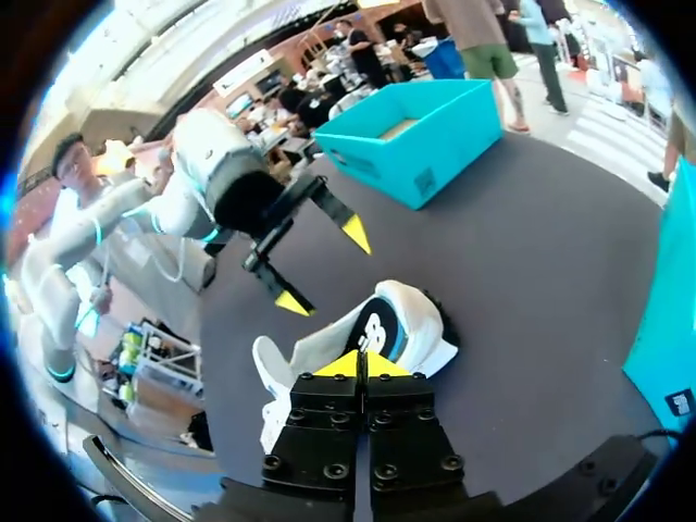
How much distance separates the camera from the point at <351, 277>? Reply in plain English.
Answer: In camera coordinates, the point at <351, 277> has a depth of 38.0 cm.
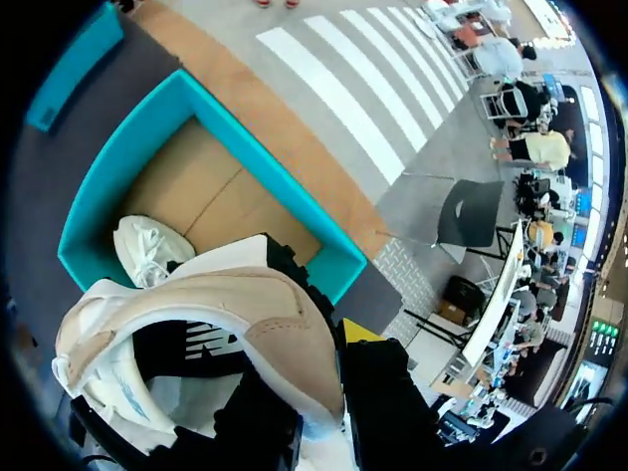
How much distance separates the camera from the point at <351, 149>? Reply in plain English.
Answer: In camera coordinates, the point at <351, 149> has a depth of 126.7 cm.
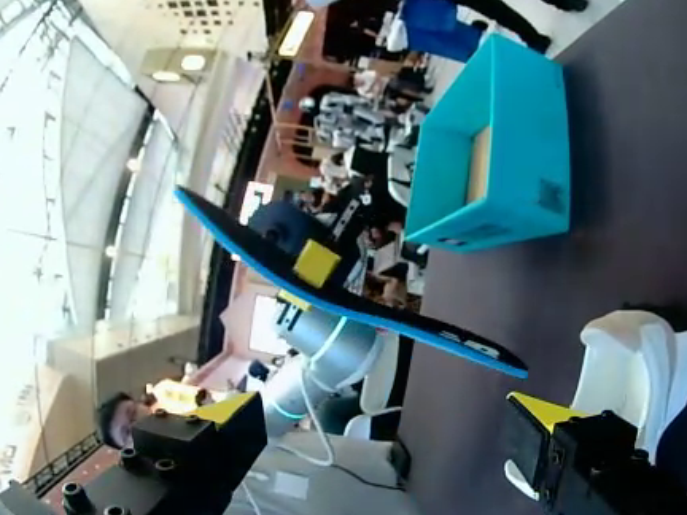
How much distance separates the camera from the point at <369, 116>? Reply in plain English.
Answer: In camera coordinates, the point at <369, 116> has a depth of 421.5 cm.
